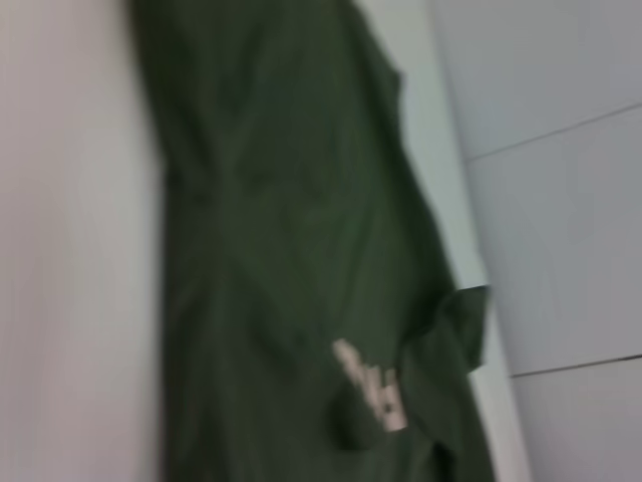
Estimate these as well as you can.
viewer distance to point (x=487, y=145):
1.063 m
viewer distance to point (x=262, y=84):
0.405 m
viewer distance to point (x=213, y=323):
0.275 m
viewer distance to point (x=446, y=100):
1.076 m
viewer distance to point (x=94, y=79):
0.267 m
